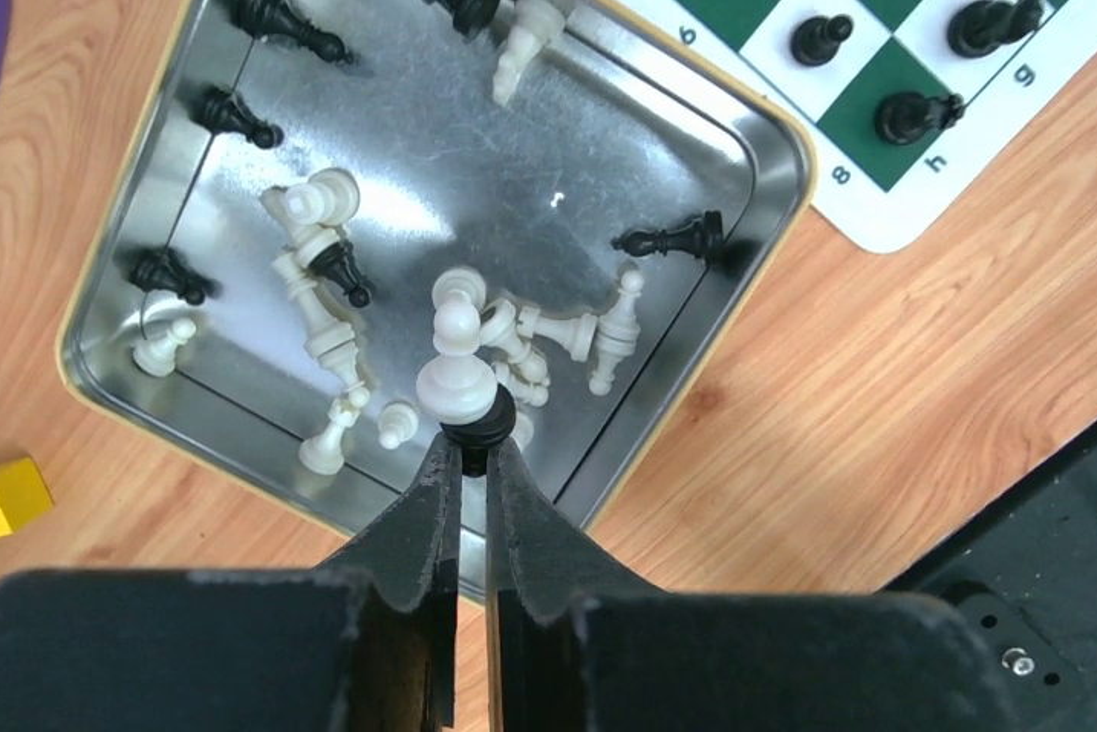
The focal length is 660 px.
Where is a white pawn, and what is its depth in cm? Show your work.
Position in the image: (153, 349)
Endpoints: (138, 367), (195, 332)
Span in pixels = √((195 − 138)² + (367 − 332)²) = 67 px
Physical span ≈ 2.4 cm
Depth = focal length × physical span ÷ span in pixels = 660 × 2.4 ÷ 67 = 23.6 cm
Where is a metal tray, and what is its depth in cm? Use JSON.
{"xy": [631, 143], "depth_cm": 23.4}
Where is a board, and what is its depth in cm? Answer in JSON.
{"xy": [888, 184], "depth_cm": 23.5}
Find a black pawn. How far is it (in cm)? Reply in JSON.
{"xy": [911, 112], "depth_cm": 22.1}
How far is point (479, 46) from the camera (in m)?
0.23
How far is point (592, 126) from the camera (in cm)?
23.4
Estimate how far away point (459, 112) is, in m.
0.24
